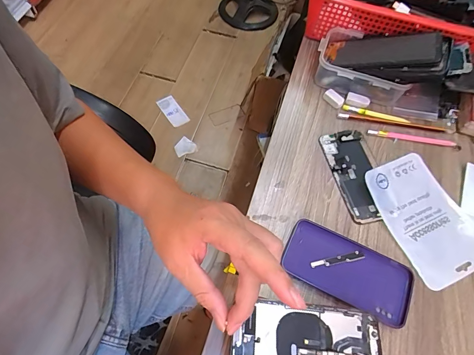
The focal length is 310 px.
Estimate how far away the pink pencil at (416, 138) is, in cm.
46.0
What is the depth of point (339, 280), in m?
0.362
